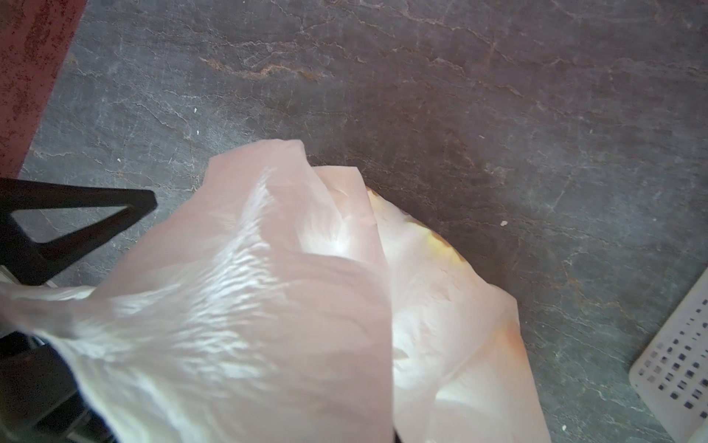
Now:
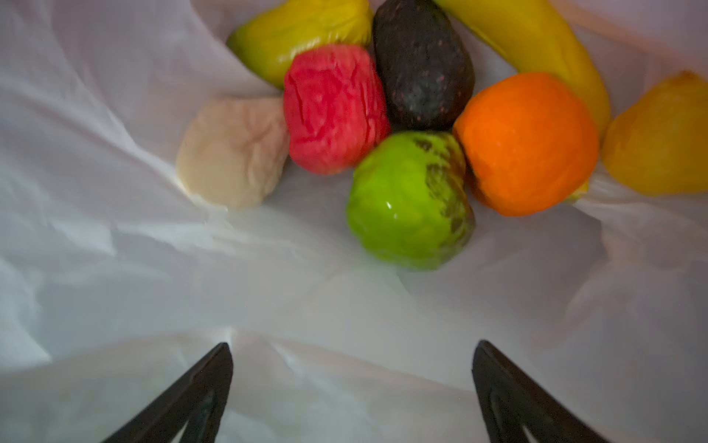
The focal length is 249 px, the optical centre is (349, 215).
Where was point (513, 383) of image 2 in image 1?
on the gripper
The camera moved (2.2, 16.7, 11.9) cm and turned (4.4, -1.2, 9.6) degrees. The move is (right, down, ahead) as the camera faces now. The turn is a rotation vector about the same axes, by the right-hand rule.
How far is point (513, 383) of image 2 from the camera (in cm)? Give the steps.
Match in image 1: it moves with the camera, so can't triangulate
Depth ≈ 7.2 cm
